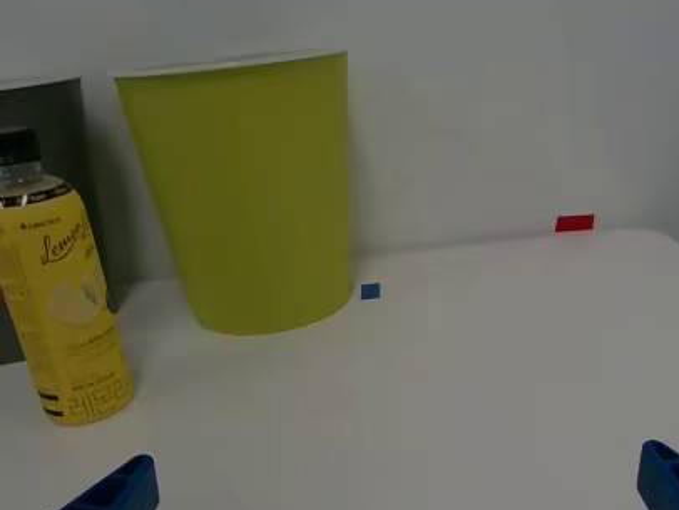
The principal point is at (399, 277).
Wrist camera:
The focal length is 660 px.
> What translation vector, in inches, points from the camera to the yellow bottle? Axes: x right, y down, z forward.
(-8.9, 0.0, 16.8)
